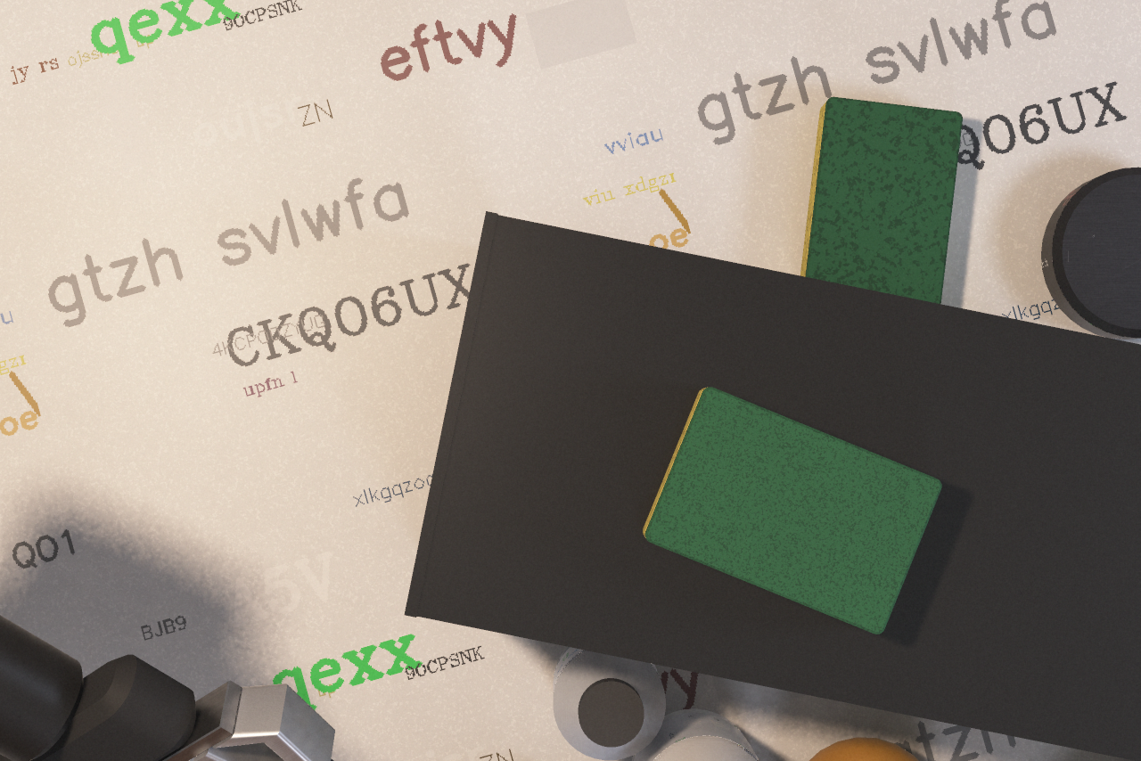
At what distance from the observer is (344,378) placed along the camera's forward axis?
118.8 cm

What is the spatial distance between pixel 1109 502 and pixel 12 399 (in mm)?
555

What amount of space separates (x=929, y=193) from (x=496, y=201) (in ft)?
0.716

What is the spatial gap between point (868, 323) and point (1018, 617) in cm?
13.6

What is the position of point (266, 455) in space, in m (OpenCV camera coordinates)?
(-0.155, 0.038, 1.187)

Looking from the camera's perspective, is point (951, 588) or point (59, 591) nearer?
point (951, 588)

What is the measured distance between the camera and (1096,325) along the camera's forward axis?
115.9 centimetres

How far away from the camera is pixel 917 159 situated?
1158 millimetres

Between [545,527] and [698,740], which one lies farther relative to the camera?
[698,740]

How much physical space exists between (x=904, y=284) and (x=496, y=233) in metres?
0.275

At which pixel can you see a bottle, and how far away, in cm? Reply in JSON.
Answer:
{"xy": [607, 703], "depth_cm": 106.0}

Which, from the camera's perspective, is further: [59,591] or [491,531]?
[59,591]

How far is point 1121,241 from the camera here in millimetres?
1156

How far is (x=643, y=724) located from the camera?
1.081 meters

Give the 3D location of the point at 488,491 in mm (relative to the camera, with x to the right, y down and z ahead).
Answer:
(-34, 46, 962)

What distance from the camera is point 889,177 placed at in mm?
1157

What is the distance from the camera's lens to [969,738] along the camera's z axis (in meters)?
1.187

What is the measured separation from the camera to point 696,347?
96.4cm
